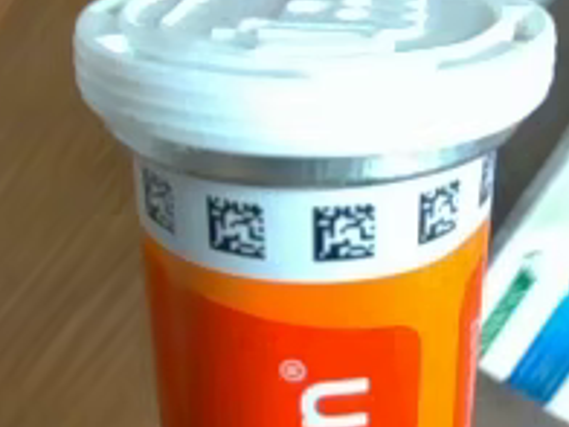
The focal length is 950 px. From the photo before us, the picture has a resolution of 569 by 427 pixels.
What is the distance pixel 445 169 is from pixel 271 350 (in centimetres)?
1.9

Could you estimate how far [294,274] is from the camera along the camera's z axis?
0.227 feet

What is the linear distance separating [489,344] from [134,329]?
125mm

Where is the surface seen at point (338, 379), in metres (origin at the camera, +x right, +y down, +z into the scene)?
(0.004, 0.013, 0.073)

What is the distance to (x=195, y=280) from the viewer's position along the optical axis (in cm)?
7.3

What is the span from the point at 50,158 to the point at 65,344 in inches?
2.60

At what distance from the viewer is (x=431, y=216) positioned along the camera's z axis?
0.227 ft

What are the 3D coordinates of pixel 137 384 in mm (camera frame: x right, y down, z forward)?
(-51, 60, 336)

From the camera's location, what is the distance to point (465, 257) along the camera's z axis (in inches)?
2.89

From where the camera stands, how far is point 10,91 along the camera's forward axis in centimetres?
33.1

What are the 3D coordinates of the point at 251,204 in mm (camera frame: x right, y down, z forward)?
(-2, -1, 68)

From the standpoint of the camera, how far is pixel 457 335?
76mm

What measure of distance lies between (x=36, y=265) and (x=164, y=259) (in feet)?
0.898

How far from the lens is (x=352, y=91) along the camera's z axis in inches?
2.47

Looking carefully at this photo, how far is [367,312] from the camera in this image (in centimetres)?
7.1

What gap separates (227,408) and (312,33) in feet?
0.099

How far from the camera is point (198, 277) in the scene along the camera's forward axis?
7.3 centimetres
